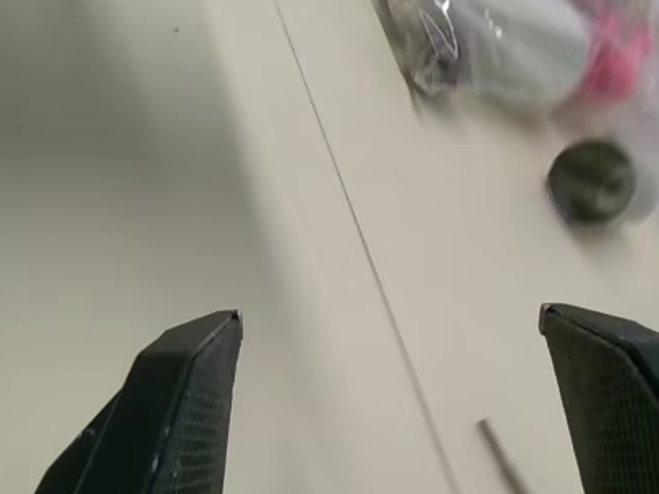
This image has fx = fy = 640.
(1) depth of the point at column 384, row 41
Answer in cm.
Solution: 44.0
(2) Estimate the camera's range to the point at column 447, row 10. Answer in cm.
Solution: 39.8
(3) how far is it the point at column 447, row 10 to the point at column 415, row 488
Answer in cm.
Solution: 29.3
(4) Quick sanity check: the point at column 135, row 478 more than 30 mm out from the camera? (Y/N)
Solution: Y
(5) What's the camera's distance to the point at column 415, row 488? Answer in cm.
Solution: 22.7
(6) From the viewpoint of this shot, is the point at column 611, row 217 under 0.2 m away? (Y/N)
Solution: N
